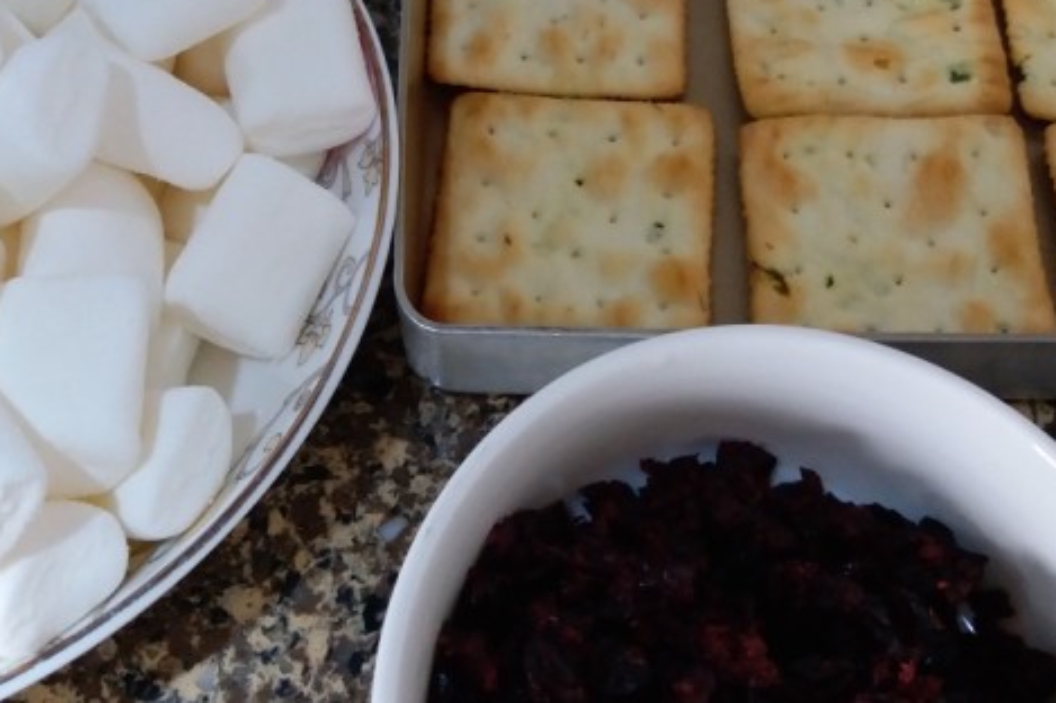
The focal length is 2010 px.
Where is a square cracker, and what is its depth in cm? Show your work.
Location: (892, 224)
Edges: (741, 201), (1036, 246)
Size in pixels = √((1036 − 741)² + (246 − 201)²) = 298 px
True size ≈ 6.5 cm
Distance = focal length × true size / size in pixels = 2010 × 6.5 / 298 = 43.8 cm
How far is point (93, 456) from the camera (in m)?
0.349
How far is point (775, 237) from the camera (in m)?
0.435
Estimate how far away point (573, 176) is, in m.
0.442
